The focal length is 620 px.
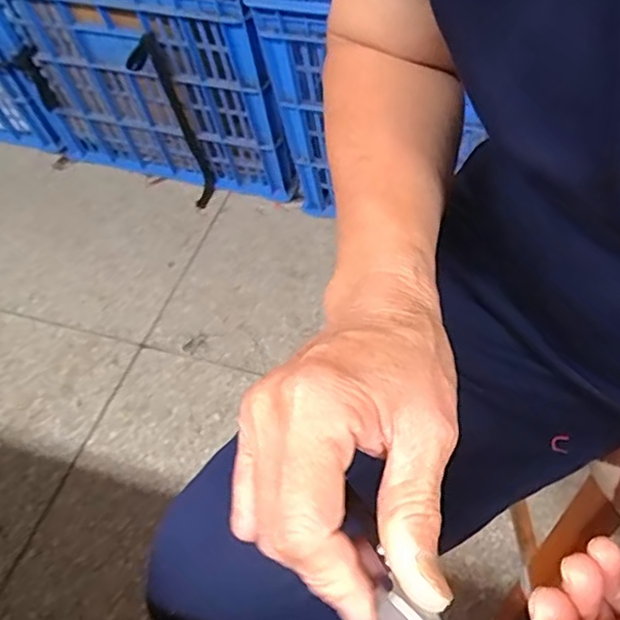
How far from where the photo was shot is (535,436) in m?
0.360

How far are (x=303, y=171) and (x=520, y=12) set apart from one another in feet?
3.432

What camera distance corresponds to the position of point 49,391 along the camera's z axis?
1.198m

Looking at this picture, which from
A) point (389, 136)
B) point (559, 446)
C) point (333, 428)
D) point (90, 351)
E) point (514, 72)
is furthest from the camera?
point (90, 351)

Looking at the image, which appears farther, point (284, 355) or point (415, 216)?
point (284, 355)

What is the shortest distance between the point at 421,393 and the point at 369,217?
102 mm

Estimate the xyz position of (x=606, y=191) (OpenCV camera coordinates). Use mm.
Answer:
(113, -45, 228)

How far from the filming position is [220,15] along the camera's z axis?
105.6cm

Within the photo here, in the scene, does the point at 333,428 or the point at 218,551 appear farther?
the point at 218,551

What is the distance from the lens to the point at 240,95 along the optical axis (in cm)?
119.5

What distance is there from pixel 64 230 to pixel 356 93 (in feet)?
3.956

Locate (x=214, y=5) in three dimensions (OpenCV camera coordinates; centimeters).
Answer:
(-15.5, -49.9, 104.2)

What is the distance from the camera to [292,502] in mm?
195

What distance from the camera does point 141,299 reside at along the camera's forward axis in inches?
50.57

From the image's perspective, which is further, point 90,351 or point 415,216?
point 90,351

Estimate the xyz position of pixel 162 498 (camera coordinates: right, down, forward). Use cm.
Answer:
(-24.2, 31.3, 106.0)

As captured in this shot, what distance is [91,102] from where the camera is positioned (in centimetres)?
133.9

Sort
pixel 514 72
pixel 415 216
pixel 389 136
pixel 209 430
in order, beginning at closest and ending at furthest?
pixel 514 72 → pixel 415 216 → pixel 389 136 → pixel 209 430

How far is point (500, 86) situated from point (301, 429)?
152 mm

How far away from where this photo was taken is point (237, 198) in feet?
4.618

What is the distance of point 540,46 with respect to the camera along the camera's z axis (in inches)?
8.65

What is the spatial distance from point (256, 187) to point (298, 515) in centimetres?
125.5

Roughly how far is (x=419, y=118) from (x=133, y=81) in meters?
1.055
